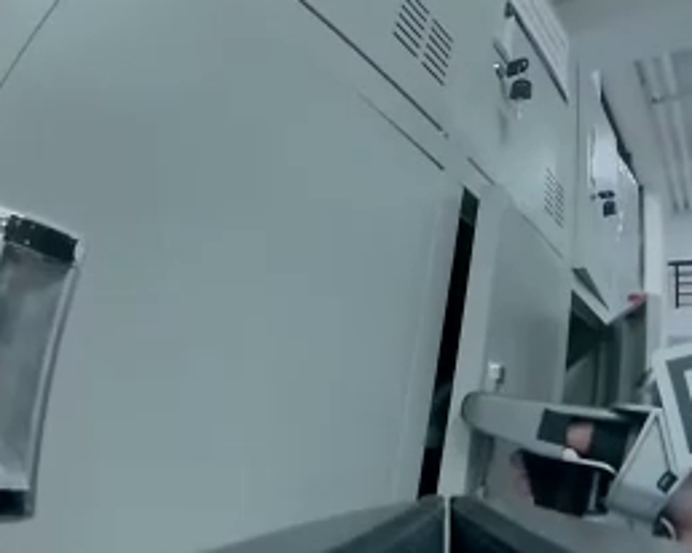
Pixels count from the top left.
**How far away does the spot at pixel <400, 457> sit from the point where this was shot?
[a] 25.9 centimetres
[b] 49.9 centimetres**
a

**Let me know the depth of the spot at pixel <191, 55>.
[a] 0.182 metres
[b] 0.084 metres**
a

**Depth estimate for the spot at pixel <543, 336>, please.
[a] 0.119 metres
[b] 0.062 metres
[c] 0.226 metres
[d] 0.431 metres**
d

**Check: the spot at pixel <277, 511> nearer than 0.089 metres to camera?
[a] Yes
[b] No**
b

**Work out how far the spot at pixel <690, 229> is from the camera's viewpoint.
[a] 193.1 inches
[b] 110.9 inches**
a

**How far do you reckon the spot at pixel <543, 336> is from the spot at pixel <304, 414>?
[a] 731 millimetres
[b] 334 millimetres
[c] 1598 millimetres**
b

